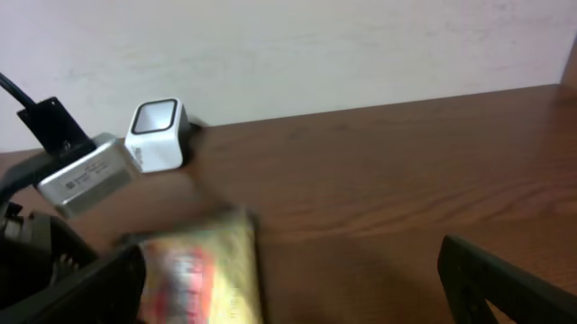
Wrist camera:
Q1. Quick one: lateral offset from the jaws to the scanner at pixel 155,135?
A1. 0.211 meters left

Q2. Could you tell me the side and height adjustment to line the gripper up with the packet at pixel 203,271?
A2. 0.069 meters left; 0.112 meters down

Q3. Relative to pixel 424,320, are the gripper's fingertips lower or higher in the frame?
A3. higher

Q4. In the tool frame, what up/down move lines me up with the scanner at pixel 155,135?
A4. 0.085 meters down

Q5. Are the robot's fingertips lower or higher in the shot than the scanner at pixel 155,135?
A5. lower

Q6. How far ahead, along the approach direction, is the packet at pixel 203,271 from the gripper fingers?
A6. 0.109 meters

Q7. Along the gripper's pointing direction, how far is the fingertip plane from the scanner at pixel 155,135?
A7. 0.367 meters

